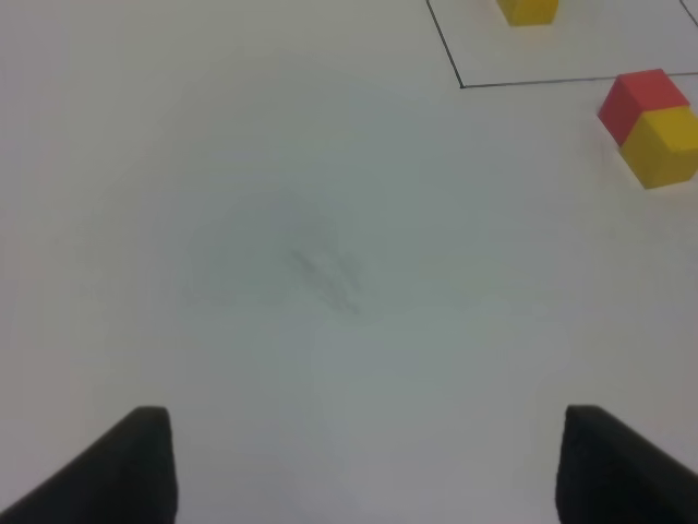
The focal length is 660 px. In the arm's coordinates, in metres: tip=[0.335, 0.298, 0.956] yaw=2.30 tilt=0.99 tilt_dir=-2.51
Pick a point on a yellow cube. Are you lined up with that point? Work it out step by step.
Yellow cube: pixel (660, 147)
Spot straight below the gripper: below the image
Gap right in the image ≈ 0.214 m
Gap up in the image ≈ 0.246 m
Image right, in the arm's axes = (cos(yaw), sin(yaw)) = (cos(2.30), sin(2.30)) = (-0.666, 0.746)
Image up, in the arm's axes = (-sin(yaw), cos(yaw)) = (-0.746, -0.666)
Move = gap right × image right + gap up × image up = 0.214 × (-0.666, 0.746) + 0.246 × (-0.746, -0.666) = (-0.326, -0.004) m
Target = tip + move = (0.335, 0.298) + (-0.326, -0.004) = (0.009, 0.294) m
Distance to move = √((-0.326)² + (-0.004)²) = 0.326 m
Lined up (within 0.02 m)? 0.326 ≥ 0.02, so no
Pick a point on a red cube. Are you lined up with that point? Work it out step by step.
Red cube: pixel (640, 92)
Spot straight below the gripper: below the image
Gap right in the image ≈ 0.210 m
Gap up in the image ≈ 0.291 m
Image right, in the arm's axes = (cos(yaw), sin(yaw)) = (cos(2.30), sin(2.30)) = (-0.666, 0.746)
Image up, in the arm's axes = (-sin(yaw), cos(yaw)) = (-0.746, -0.666)
Move = gap right × image right + gap up × image up = 0.210 × (-0.666, 0.746) + 0.291 × (-0.746, -0.666) = (-0.357, -0.037) m
Target = tip + move = (0.335, 0.298) + (-0.357, -0.037) = (-0.022, 0.261) m
Distance to move = √((-0.357)² + (-0.037)²) = 0.359 m
Lined up (within 0.02 m)? 0.359 ≥ 0.02, so no
